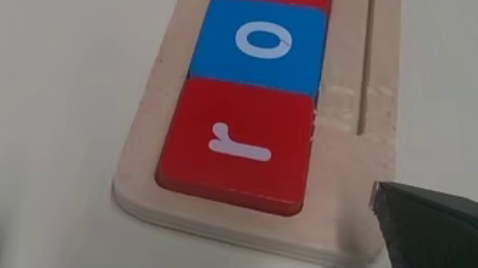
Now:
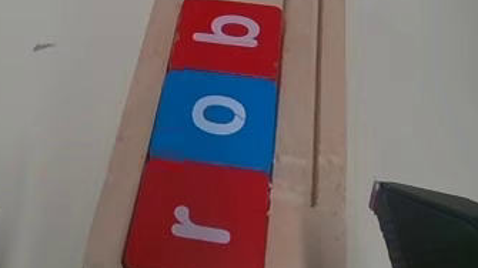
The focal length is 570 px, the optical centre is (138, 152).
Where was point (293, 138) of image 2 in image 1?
[341, 68]
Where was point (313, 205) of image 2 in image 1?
[359, 133]
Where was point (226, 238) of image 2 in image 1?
[266, 156]
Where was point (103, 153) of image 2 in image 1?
[140, 77]
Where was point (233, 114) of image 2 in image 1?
[278, 40]
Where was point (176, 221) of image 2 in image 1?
[214, 137]
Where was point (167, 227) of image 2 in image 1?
[204, 142]
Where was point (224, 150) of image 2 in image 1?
[268, 73]
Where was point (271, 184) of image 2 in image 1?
[316, 111]
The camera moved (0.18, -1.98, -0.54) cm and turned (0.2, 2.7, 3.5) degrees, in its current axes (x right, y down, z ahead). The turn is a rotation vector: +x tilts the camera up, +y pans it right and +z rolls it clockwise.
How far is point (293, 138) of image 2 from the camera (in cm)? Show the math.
Match in image 1: (341, 68)
Lens distortion: small
With the camera's turn undone = (341, 68) rotated by (-0.2, -2.7, -3.5) degrees = (306, 60)
Shift in y = 60 - 138 = -78 px
Pixels from centre = 60 - 152 = -92 px
Depth = (focal length · move down - pixels from centre · move ahead) / shift = (570 · (-1.98) - (-92) · (-0.54)) / (-78) = (-1128.6 - 49.68) / (-78) = -1178.28 / (-78) = 15.1 cm
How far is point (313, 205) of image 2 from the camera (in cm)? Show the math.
Match in image 1: (359, 133)
Lens distortion: small
With the camera's turn undone = (359, 133) rotated by (-0.2, -2.7, -3.5) degrees = (327, 123)
Shift in y = 123 - 205 = -82 px
Pixels from centre = 123 - 152 = -29 px
Depth = (focal length · move down - pixels from centre · move ahead) / shift = (570 · (-1.98) - (-29) · (-0.54)) / (-82) = (-1128.6 - 15.66) / (-82) = -1144.26 / (-82) = 14.0 cm
